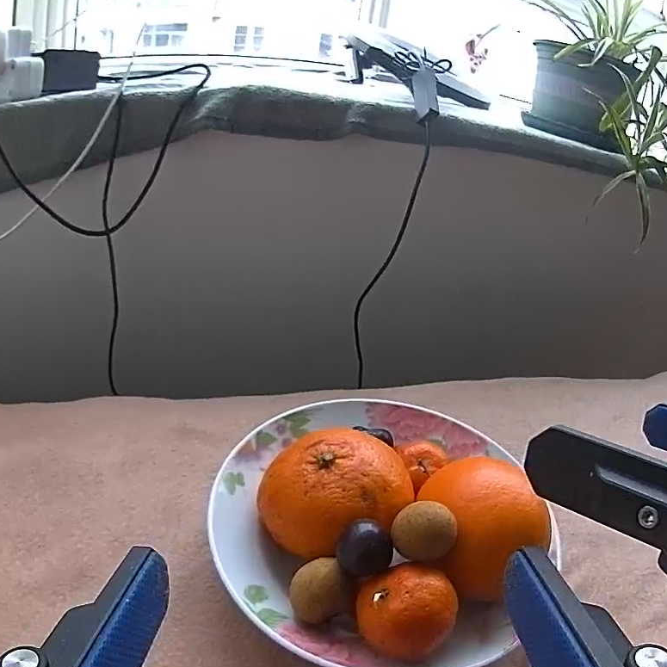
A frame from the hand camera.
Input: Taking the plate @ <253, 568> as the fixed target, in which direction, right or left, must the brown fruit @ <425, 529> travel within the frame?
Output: left
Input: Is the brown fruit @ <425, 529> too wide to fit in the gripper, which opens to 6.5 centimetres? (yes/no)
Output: no
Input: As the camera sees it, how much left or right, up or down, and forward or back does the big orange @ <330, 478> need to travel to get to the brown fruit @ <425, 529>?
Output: right by 3.8 centimetres / down by 1.7 centimetres / back by 2.8 centimetres
